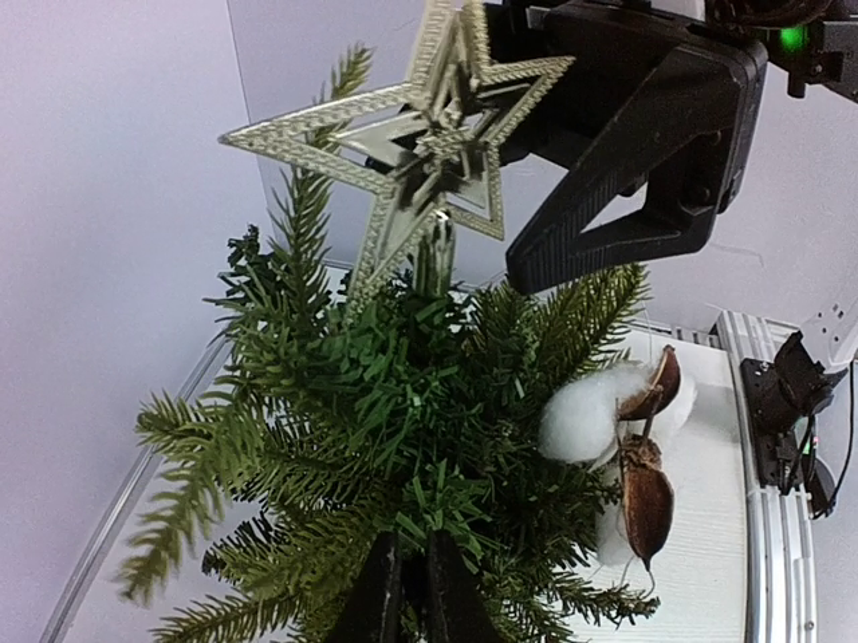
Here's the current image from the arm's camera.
(1) how far forward must the claw go to be level with the star seen at (x=436, y=150)
Solution: 4.4 cm
(2) Give the lateral move that would center the gripper on the star seen at (x=436, y=150).
Solution: right 0.5 cm
(3) Measure how far the star seen at (x=436, y=150) sits above or below the gripper's centerline in the wrist view.
Solution: up 7.9 cm
